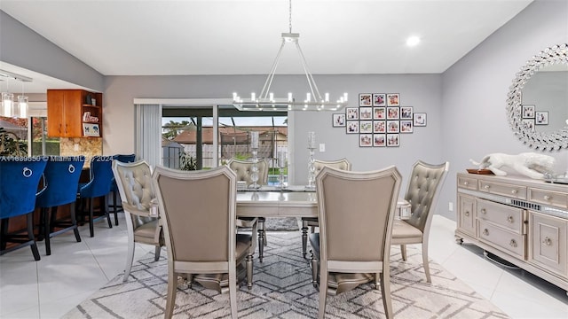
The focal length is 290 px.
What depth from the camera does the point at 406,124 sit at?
4820mm

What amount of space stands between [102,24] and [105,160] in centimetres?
173

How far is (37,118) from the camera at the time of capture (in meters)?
5.90

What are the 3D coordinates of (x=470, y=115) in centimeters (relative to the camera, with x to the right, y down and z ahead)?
(254, -60, 397)

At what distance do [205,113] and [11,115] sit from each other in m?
2.62

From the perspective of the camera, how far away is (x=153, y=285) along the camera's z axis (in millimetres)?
2365

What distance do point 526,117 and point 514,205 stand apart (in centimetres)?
104

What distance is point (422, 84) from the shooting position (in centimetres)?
480

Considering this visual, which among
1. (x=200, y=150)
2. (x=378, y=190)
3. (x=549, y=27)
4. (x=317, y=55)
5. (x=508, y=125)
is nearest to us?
(x=378, y=190)

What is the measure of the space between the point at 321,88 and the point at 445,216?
286cm

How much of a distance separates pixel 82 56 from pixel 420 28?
478 cm

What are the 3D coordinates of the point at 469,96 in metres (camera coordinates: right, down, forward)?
(2.54, -0.87, 3.98)

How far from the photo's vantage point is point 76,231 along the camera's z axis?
3496 millimetres

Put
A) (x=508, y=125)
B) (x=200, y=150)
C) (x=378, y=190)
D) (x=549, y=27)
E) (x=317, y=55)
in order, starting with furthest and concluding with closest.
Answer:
(x=200, y=150)
(x=317, y=55)
(x=508, y=125)
(x=549, y=27)
(x=378, y=190)

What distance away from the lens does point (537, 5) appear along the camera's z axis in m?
2.88

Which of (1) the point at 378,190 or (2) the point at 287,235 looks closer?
(1) the point at 378,190

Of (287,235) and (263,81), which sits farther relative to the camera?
(263,81)

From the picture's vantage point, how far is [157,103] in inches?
194

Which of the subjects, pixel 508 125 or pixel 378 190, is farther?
pixel 508 125

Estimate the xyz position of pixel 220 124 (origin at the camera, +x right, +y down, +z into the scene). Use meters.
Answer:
(-1.12, -0.62, 5.12)

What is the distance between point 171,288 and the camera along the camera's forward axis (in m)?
1.78

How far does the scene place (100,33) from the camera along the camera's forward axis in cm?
381

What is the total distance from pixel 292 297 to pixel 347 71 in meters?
3.69
